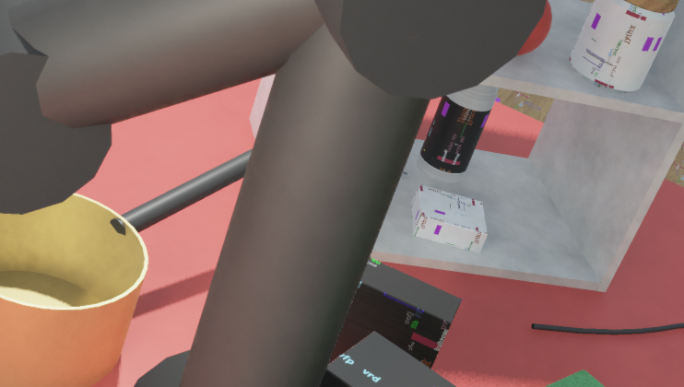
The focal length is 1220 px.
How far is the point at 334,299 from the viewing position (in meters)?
0.661

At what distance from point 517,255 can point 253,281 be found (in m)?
0.781

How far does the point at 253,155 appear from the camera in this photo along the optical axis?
64.7 cm

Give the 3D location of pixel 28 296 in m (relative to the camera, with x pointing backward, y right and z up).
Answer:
(-1.090, -0.281, -0.092)

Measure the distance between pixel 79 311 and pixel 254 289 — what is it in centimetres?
34.1

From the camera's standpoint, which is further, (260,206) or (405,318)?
(405,318)

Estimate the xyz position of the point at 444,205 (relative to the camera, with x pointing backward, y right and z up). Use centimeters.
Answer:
(-138.6, 11.7, -1.3)

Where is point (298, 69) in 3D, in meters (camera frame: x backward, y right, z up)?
(-0.602, -0.022, 0.061)

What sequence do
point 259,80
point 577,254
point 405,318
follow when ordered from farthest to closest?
1. point 259,80
2. point 577,254
3. point 405,318

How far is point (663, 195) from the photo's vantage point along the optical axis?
1.675 metres

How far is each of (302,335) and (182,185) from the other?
0.480m

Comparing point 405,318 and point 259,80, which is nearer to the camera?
point 405,318

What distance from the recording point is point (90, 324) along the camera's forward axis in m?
0.972

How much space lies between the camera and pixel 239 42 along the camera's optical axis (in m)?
0.600

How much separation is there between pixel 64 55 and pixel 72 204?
46.8cm

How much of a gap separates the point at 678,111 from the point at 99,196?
61.3 cm

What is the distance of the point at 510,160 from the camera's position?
5.233 ft

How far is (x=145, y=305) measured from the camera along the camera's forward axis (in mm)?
1136

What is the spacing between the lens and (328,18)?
1.826 feet

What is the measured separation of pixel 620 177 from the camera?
1.393 meters

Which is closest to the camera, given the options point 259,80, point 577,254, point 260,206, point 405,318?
point 260,206

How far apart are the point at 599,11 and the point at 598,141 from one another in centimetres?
24.1

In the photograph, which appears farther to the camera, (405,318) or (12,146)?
(405,318)
